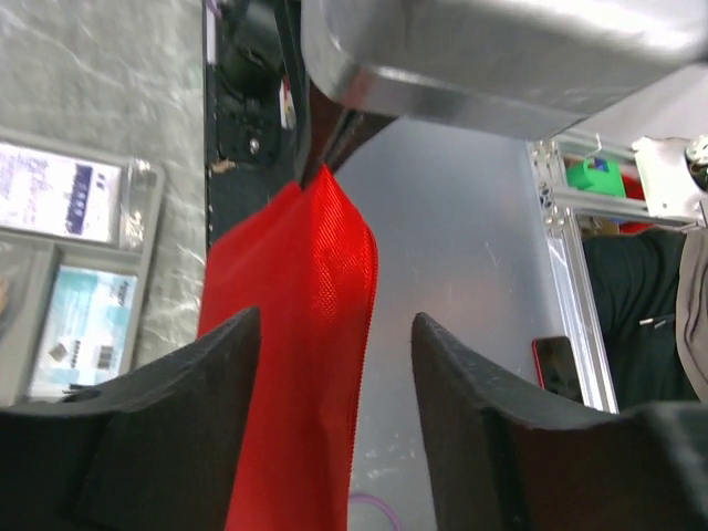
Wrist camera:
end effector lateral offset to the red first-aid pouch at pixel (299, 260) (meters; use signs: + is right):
-0.014
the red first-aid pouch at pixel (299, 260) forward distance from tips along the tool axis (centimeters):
2.5
